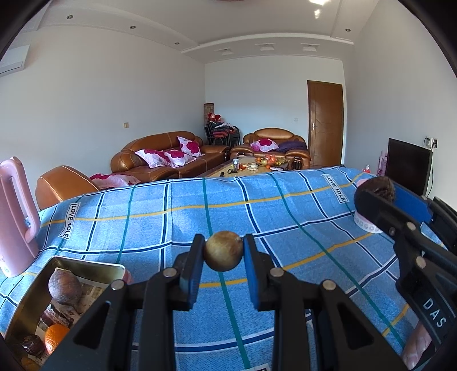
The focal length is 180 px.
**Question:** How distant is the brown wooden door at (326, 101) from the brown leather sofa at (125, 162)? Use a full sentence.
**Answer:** The 3D distance between the brown leather sofa at (125, 162) and the brown wooden door at (326, 101) comes to 4231 millimetres.

